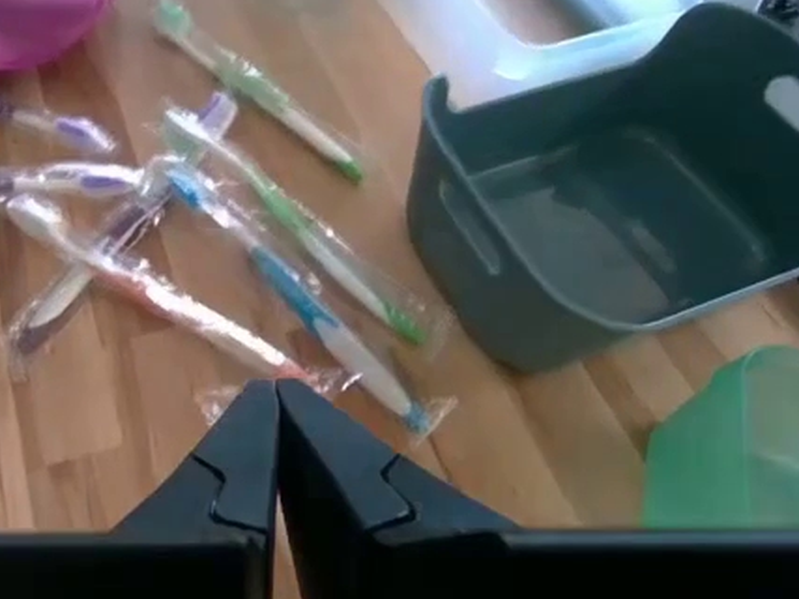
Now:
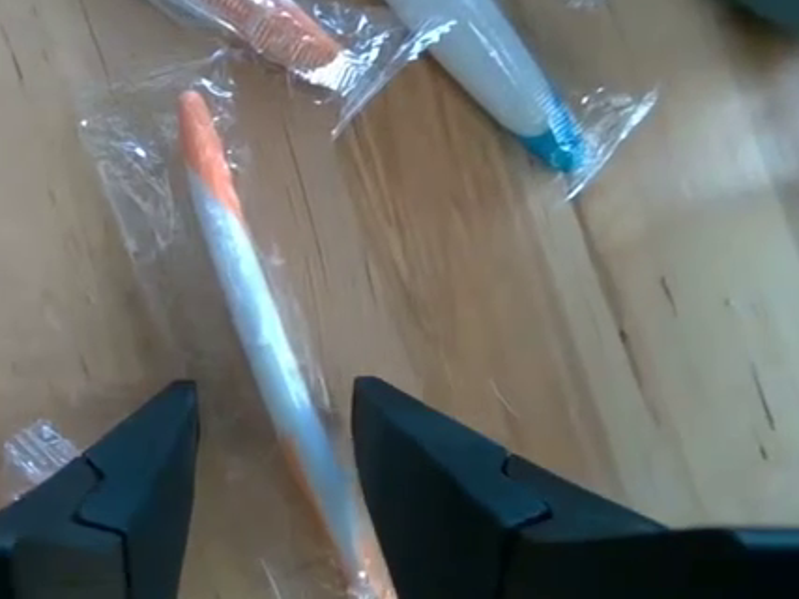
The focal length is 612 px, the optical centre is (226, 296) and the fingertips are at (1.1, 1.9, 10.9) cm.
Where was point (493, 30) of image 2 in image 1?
[386, 372]
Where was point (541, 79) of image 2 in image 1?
[404, 392]
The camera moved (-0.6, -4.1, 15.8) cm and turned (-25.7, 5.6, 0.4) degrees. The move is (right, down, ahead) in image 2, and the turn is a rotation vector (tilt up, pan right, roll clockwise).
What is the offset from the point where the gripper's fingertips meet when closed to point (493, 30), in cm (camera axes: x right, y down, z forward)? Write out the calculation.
Match in image 1: (386, 372)
Lens distortion: small
Without the rotation = (386, 372) rotated by (25.7, -5.6, -0.4) degrees = (328, 90)
Shift in x = 328 - 493 = -165 px
Pixels from centre = 328 - 226 = 102 px
Depth = (focal length * move right - pixels from centre * move ahead) / shift = (612 * (-0.6) - 102 * 15.8) / (-165) = (-367.2 - 1611.6) / (-165) = -1978.8 / (-165) = 12.0 cm
Right of the camera = (x - centre x) * depth / focal length = (493 - 226) * 12.0 / 612 = 5.2 cm
Down from the camera = (y - centre y) * depth / focal length = (30 - 296) * 12.0 / 612 = -5.2 cm
Offset = (right, down, depth) - fingertips = (5.2, -5.2, 12.0) - (1.1, 1.9, 10.9) = (4.1, -7.1, 1.1) cm
Between the fingers? no
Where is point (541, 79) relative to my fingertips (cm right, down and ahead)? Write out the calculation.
Match in image 1: (404, 392)
Lens distortion: small
Without the rotation = (404, 392) rotated by (25.7, -5.6, -0.4) degrees = (344, 111)
Shift in x = 344 - 541 = -197 px
Pixels from centre = 344 - 226 = 118 px
Depth = (focal length * move right - pixels from centre * move ahead) / shift = (612 * (-0.6) - 118 * 15.8) / (-197) = (-367.2 - 1864.4) / (-197) = -2231.6 / (-197) = 11.3 cm
Right of the camera = (x - centre x) * depth / focal length = (541 - 226) * 11.3 / 612 = 5.8 cm
Down from the camera = (y - centre y) * depth / focal length = (79 - 296) * 11.3 / 612 = -4.0 cm
Offset = (right, down, depth) - fingertips = (5.8, -4.0, 11.3) - (1.1, 1.9, 10.9) = (4.7, -5.9, 0.4) cm
Between the fingers? no
